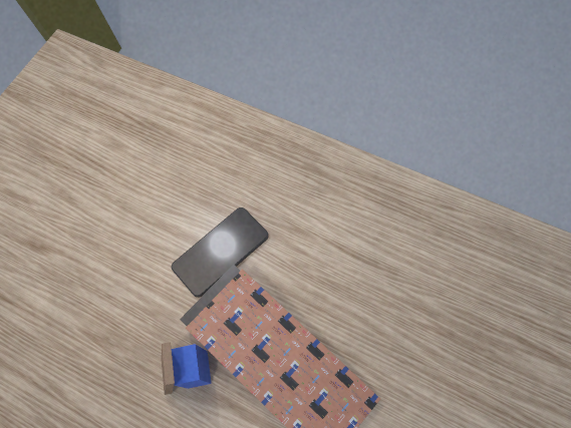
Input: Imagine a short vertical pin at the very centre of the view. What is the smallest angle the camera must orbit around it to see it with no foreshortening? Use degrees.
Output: 66 deg
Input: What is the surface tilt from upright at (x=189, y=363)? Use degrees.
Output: 90 deg
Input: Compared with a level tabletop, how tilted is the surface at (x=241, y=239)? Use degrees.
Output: 0 deg
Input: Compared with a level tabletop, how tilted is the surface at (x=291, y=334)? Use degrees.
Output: 11 deg
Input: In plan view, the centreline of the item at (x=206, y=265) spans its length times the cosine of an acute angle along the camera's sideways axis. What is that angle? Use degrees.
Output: 42 deg
